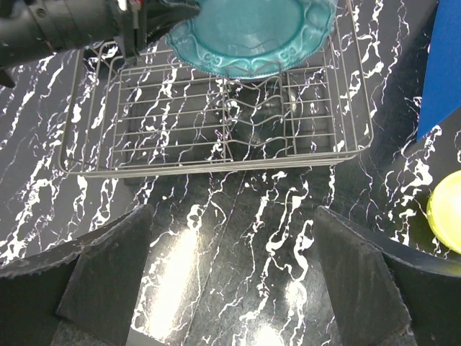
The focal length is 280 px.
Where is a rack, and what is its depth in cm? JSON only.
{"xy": [157, 117], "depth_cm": 50.7}
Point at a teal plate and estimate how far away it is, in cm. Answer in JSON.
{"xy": [239, 39], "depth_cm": 37.7}
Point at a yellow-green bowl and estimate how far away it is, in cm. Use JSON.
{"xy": [444, 205], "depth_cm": 37.4}
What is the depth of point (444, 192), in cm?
36.5
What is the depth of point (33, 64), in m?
0.590
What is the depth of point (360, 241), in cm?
9.5
